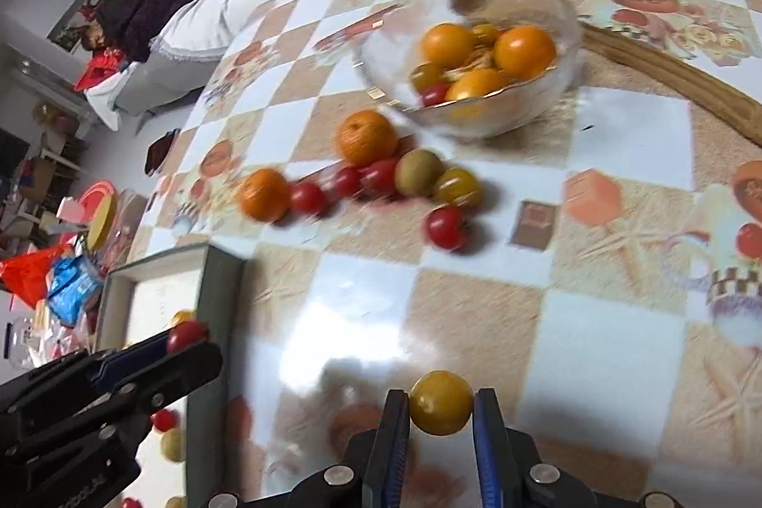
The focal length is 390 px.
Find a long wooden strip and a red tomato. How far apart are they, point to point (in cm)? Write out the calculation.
Long wooden strip: pixel (727, 103), depth ≈ 14.1 cm
Red tomato: pixel (446, 229), depth ≈ 17.5 cm
Offset in the image plane ≈ 16.9 cm
Depth offset = 17.5 − 14.1 = 3.4 cm
Total distance = √(offset in the image plane² + depth offset²) = √(16.9² + 3.4²) = 17.2 cm
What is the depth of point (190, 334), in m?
0.147
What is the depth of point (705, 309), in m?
0.139
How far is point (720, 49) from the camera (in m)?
0.154
